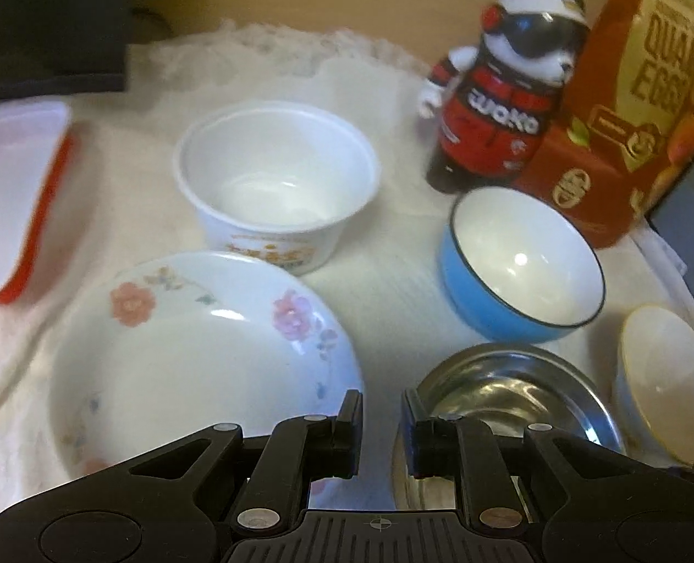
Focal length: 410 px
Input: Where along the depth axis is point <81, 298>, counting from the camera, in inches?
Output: approximately 10.4 inches
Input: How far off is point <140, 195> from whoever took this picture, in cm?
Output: approximately 32.1 centimetres
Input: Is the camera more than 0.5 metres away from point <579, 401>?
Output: no
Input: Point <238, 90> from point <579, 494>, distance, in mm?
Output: approximately 421 millimetres
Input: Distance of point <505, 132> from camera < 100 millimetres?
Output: no
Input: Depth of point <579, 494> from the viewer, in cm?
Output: approximately 5.7 centimetres
